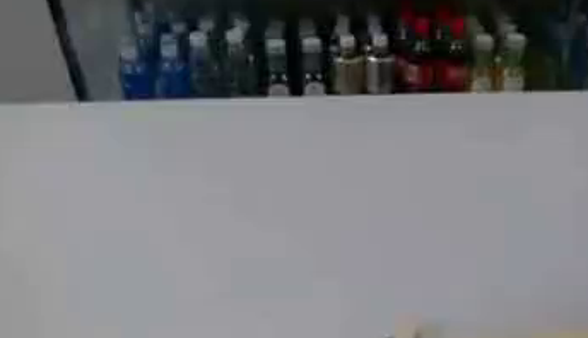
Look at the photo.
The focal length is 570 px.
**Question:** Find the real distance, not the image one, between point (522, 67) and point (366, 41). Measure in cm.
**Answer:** 34.7 cm

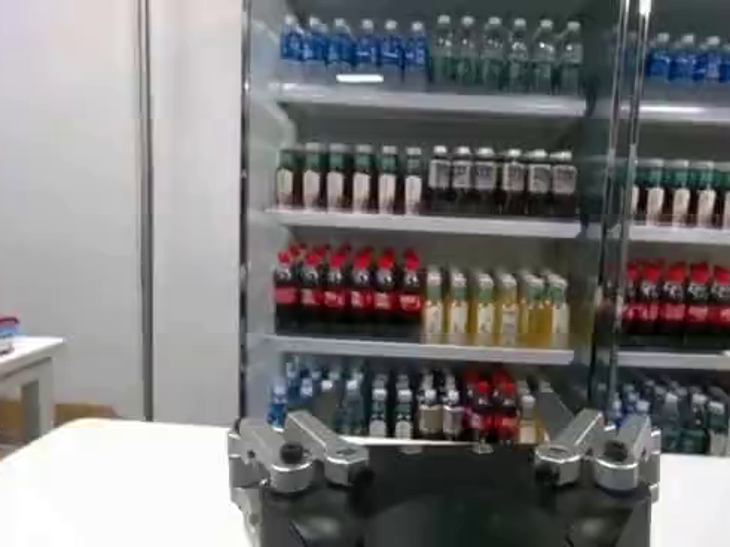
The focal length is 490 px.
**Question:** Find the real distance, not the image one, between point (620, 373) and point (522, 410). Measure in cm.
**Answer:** 40.1 cm

